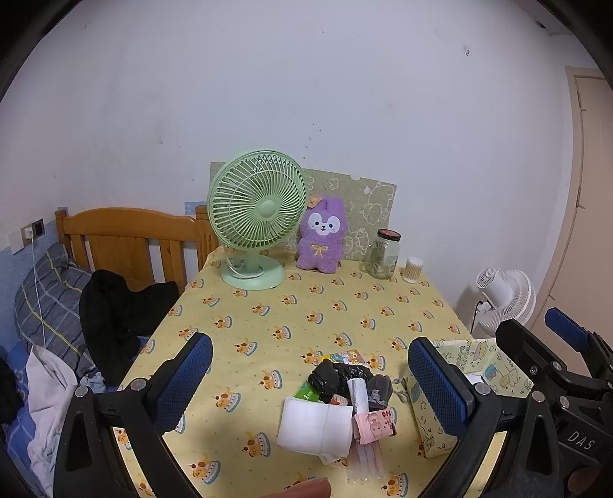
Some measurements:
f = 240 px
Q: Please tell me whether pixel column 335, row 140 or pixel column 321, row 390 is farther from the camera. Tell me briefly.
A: Probably pixel column 335, row 140.
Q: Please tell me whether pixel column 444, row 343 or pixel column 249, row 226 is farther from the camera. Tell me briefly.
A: Probably pixel column 249, row 226.
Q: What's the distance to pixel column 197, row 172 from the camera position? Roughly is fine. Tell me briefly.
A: About 0.65 m.
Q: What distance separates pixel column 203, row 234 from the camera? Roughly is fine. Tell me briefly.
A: Roughly 0.71 m from the viewpoint.
